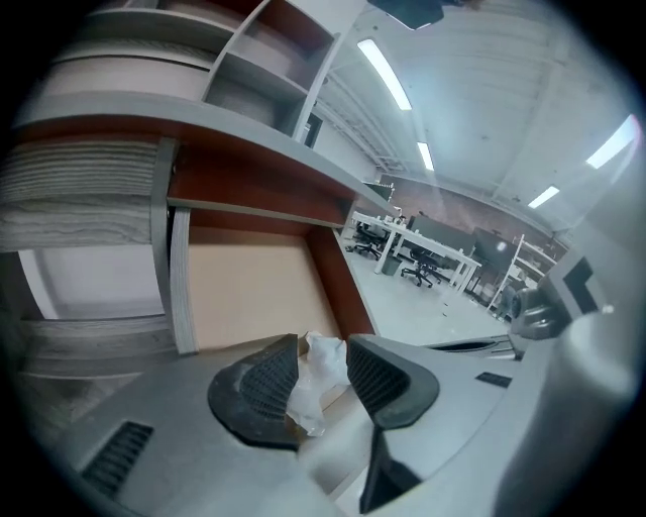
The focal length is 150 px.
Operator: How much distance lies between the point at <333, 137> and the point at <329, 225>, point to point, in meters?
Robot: 4.376 m
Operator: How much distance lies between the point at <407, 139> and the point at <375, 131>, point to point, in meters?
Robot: 0.773 m
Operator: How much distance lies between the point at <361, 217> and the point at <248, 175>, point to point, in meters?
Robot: 2.536 m
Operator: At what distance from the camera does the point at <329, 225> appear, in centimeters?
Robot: 21.6 cm
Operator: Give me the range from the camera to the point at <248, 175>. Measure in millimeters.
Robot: 118 mm
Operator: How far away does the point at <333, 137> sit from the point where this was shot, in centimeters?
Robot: 331.9 cm
